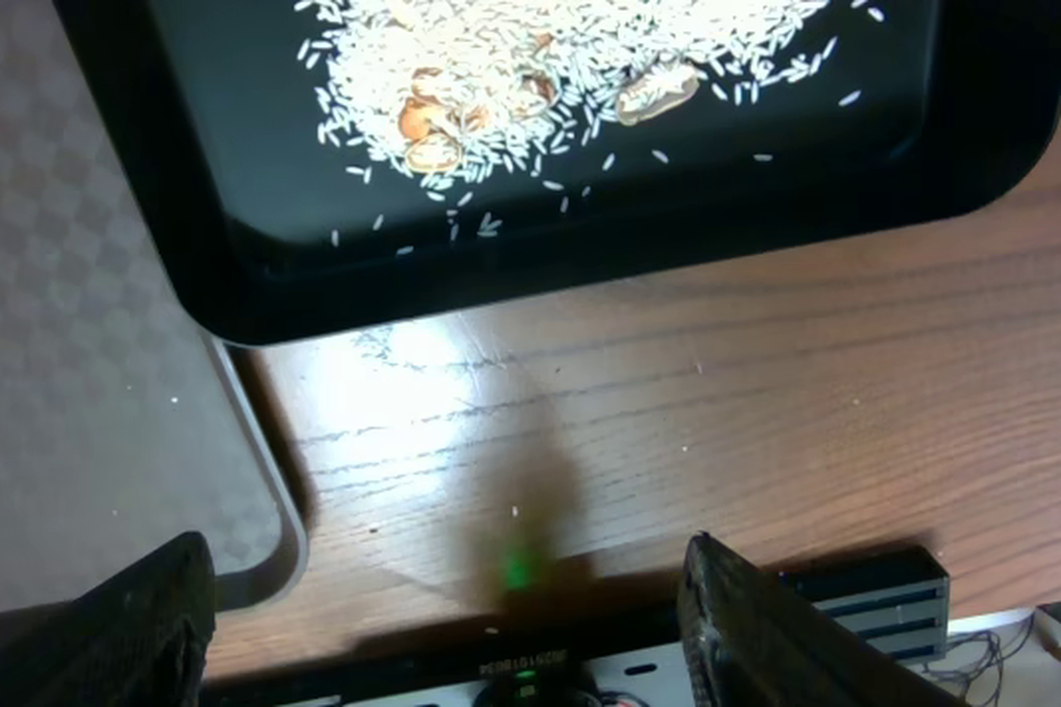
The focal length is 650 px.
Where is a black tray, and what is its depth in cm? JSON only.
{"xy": [605, 219], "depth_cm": 23.7}
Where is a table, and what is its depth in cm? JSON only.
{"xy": [644, 437], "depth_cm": 28.6}
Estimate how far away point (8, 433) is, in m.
0.284
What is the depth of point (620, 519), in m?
0.308
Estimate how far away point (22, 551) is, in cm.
31.6
